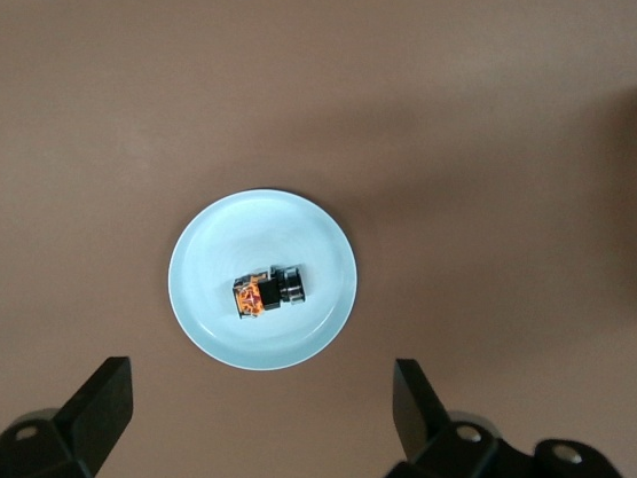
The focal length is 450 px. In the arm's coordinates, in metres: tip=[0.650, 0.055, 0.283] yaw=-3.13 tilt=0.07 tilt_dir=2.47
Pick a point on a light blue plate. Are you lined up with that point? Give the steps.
Light blue plate: pixel (250, 232)
Going straight down, the gripper lands at: (265, 240)
Error right in the image ≈ -0.015 m
Error up in the image ≈ 0.009 m
Image right, in the arm's axes = (cos(yaw), sin(yaw)) = (cos(-3.13), sin(-3.13)) = (-1.000, -0.012)
Image up, in the arm's axes = (-sin(yaw), cos(yaw)) = (0.012, -1.000)
Move = error right · image right + error up · image up = -0.015 · (-1.000, -0.012) + 0.009 · (0.012, -1.000) = (0.015, -0.009) m
Goal = tip + move = (0.650, 0.055) + (0.015, -0.009) = (0.665, 0.046) m
Length of the move = √(0.015² + (-0.009)²) = 0.017 m
Lined up (within 0.02 m)? 0.017 < 0.02, so yes
